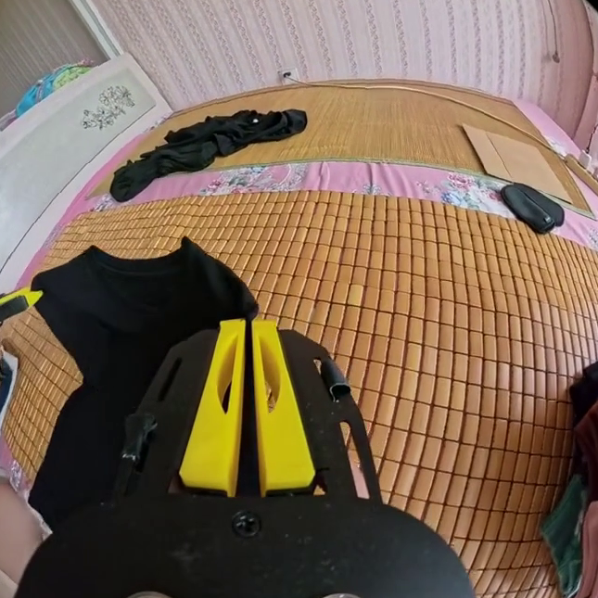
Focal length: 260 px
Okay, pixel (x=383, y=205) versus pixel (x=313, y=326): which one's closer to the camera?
Pixel (x=313, y=326)
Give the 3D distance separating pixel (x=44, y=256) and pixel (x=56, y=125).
0.746 m
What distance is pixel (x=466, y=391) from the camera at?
0.341 m
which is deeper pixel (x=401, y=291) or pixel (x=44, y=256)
Pixel (x=44, y=256)
